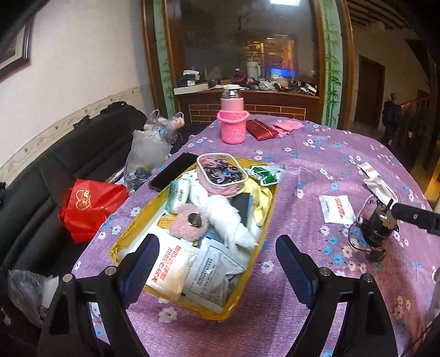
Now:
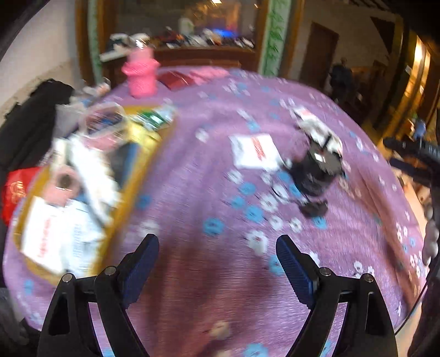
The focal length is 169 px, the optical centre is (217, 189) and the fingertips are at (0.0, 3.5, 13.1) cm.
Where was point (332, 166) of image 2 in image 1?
[391, 224]
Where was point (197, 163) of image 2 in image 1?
[298, 218]
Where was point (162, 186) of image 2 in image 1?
[276, 234]
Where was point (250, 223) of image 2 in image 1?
[336, 266]
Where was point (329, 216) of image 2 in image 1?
[384, 261]
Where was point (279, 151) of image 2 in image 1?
[354, 210]
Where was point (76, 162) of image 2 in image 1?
[199, 202]
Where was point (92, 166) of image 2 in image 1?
[227, 212]
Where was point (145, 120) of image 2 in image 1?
[257, 175]
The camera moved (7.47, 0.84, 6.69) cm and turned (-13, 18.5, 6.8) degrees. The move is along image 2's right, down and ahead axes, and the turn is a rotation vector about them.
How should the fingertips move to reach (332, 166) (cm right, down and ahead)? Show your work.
Match in image 1: (391, 224)
Lens distortion: too large to triangulate
Depth ≈ 17.8 cm
Right of the camera ≈ 14.7 cm
Down from the camera ≈ -2.9 cm
Offset = (right, down, depth) - fingertips = (14.7, -2.9, 17.8) - (0.0, 3.5, 13.1) = (14.7, -6.4, 4.7) cm
Would the fingertips close on that exact spot? no
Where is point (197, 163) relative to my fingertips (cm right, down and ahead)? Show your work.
Match in image 1: (298, 218)
Lens distortion: too large to triangulate
Depth ≈ 22.7 cm
Right of the camera = (x - centre x) * depth / focal length = (197 - 217) * 22.7 / 169 = -2.7 cm
Down from the camera = (y - centre y) * depth / focal length = (163 - 189) * 22.7 / 169 = -3.5 cm
Offset = (right, down, depth) - fingertips = (-2.7, -3.5, 22.7) - (0.0, 3.5, 13.1) = (-2.7, -7.0, 9.6) cm
Would the fingertips close on that exact spot? no
